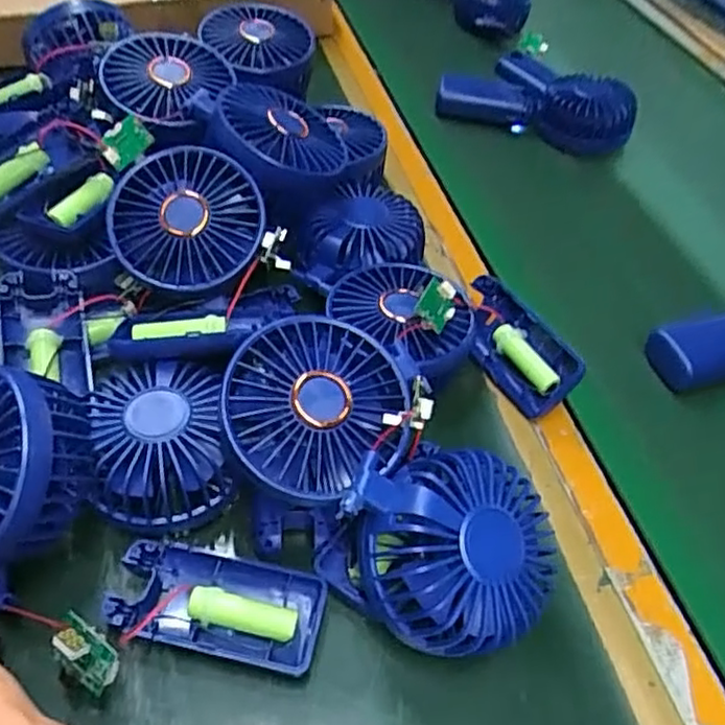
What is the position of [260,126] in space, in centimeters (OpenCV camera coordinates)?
(-6.4, -14.8, 43.6)

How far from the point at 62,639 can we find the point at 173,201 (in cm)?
23.2

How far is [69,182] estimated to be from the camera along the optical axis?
42.0cm

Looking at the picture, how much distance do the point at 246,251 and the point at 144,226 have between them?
2.29 inches

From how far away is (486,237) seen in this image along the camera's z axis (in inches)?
28.92

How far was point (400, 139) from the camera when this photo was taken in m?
0.612

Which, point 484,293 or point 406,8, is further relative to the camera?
point 406,8

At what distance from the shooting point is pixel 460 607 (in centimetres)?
27.9

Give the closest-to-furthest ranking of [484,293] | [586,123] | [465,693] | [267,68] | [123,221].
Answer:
[465,693] → [123,221] → [484,293] → [267,68] → [586,123]

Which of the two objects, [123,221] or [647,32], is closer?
[123,221]

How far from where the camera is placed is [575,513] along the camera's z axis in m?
0.369

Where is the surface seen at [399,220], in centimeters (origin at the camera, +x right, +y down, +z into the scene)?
(2.5, -9.6, 46.9)

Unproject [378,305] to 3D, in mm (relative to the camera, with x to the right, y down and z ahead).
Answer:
(9, -33, 404)

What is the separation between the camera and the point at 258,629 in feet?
0.996

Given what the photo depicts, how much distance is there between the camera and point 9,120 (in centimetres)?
43.5

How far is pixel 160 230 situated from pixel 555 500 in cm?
26.4

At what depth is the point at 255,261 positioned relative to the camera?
1.302 ft

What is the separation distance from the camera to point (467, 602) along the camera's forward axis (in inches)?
11.05

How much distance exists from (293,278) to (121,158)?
126mm

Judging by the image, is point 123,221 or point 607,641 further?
point 123,221

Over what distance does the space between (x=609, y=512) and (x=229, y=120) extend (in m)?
0.311

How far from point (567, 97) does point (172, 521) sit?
537 millimetres

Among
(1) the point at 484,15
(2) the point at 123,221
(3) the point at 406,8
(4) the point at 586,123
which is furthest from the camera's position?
(3) the point at 406,8
